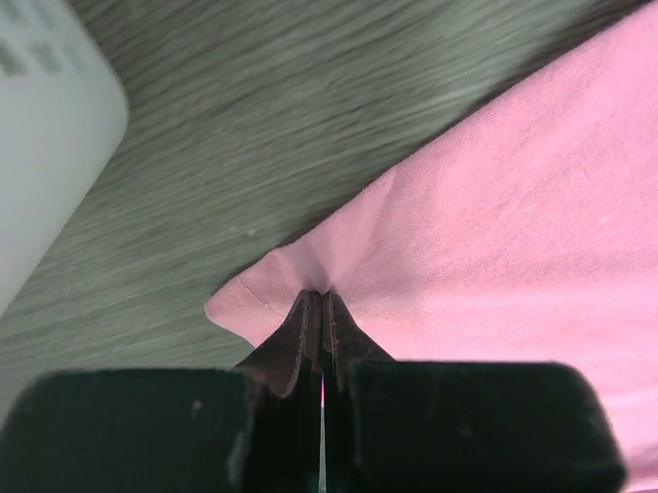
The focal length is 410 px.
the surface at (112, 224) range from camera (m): 0.150
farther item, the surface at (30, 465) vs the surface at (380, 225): surface at (380, 225)
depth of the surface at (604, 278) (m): 0.131
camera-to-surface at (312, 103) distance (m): 0.117
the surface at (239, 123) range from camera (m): 0.123
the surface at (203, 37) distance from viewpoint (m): 0.112
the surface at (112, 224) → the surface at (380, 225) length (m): 0.100
